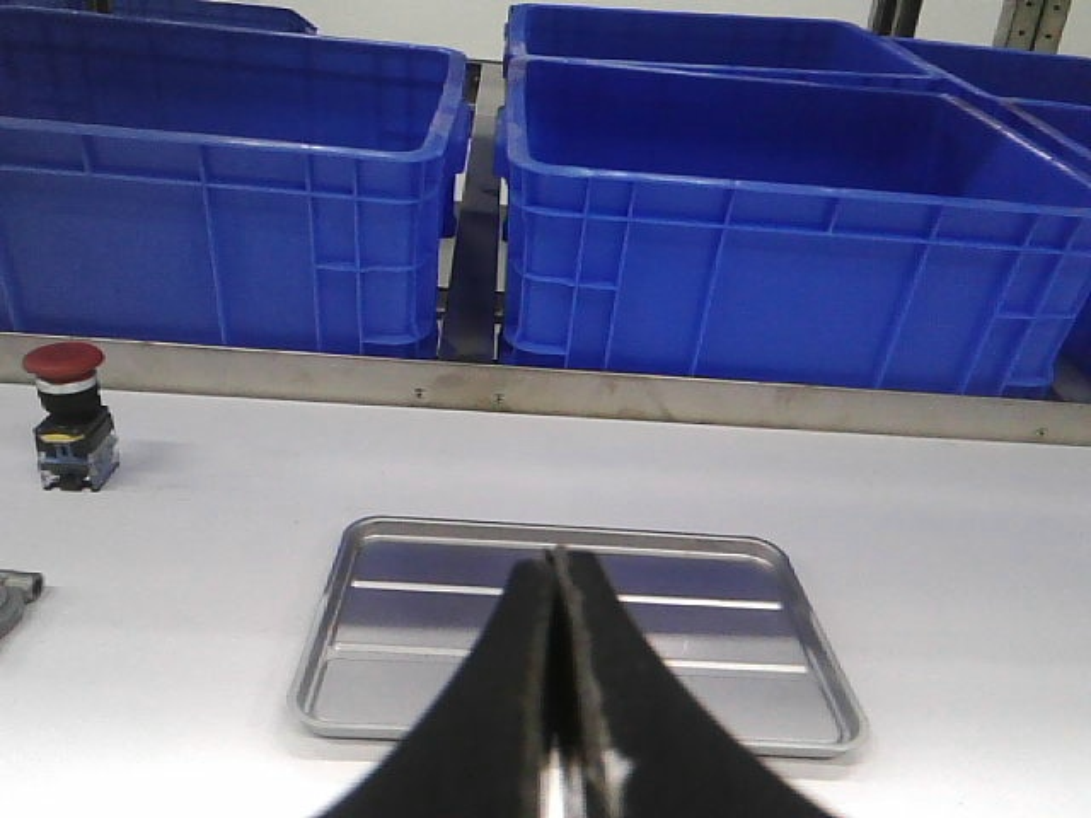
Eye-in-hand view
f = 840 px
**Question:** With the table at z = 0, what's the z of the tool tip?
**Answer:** The tips are 20 cm up.

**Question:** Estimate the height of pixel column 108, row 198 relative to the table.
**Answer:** Its height is 13 cm.

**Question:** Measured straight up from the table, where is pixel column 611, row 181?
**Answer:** Its height is 17 cm.

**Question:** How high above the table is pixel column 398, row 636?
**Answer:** It's 0 cm up.

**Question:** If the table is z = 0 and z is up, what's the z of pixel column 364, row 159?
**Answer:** Its height is 17 cm.

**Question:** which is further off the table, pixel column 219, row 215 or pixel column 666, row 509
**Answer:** It's pixel column 219, row 215.

